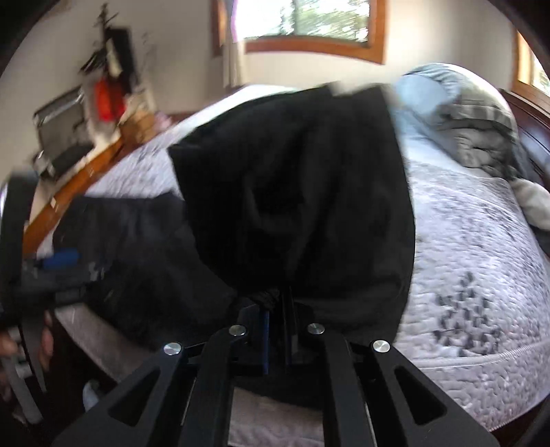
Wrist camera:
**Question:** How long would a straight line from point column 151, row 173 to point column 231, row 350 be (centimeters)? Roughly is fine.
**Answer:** approx 59 cm

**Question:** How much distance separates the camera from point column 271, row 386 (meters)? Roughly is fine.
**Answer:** Roughly 0.19 m from the viewpoint.

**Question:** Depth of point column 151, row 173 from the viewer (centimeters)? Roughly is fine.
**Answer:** Around 50 cm.

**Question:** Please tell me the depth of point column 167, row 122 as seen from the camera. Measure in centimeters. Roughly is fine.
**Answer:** Roughly 211 cm.

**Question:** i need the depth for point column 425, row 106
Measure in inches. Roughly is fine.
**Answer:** About 27 in.

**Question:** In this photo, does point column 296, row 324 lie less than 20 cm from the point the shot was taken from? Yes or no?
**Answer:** yes

